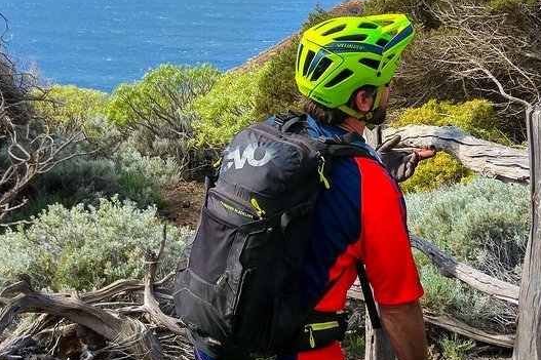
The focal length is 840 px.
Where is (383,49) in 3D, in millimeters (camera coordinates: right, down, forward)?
(356, -414, 2676)

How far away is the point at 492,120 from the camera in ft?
31.6

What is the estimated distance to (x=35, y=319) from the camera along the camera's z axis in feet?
18.5

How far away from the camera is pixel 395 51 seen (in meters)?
2.70

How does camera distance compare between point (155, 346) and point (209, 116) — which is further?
point (209, 116)

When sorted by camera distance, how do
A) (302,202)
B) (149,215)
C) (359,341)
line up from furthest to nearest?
(149,215), (359,341), (302,202)

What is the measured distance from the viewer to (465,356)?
497cm

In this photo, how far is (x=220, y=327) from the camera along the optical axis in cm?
248

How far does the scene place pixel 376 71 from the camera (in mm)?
2683

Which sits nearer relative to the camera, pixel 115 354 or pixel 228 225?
pixel 228 225

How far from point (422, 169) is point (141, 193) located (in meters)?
3.63

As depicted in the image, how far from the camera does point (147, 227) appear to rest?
6737 millimetres

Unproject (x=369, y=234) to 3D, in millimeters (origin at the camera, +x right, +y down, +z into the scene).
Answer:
(282, 154, 2466)

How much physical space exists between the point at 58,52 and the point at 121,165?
39.6m

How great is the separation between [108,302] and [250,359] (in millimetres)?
3333

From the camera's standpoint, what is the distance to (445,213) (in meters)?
5.84

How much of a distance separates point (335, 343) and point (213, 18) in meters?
62.9

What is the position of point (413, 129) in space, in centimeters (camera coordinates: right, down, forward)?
(61, -22, 364)

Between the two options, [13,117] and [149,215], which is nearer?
[149,215]

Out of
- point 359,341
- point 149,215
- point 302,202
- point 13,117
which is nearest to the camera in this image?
point 302,202

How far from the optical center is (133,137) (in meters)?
12.1

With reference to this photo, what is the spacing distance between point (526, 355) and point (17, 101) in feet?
30.1

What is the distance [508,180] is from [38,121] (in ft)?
29.3
